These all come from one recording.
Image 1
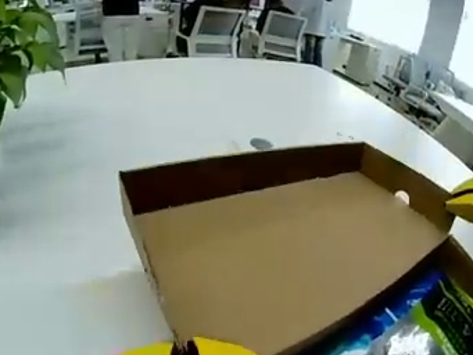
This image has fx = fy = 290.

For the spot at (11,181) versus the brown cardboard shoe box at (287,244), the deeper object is the spot at (11,181).
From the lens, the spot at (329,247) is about 22 cm away.
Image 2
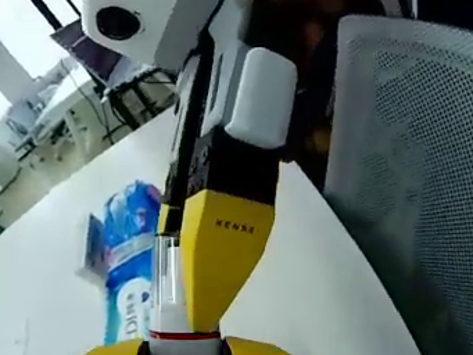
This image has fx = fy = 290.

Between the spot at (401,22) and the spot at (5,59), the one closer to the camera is the spot at (401,22).
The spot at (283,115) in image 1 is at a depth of 62 cm.
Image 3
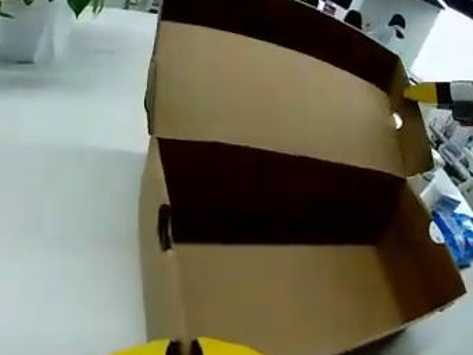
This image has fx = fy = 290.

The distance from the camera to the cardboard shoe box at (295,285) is 24 cm.
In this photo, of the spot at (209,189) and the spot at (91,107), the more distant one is the spot at (91,107).
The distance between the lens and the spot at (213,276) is 22 cm.
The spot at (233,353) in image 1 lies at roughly 9 cm from the camera.
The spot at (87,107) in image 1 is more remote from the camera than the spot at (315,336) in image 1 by 38 cm.
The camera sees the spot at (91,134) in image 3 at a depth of 31 cm.
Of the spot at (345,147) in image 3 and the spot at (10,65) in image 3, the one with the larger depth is the spot at (10,65) in image 3.
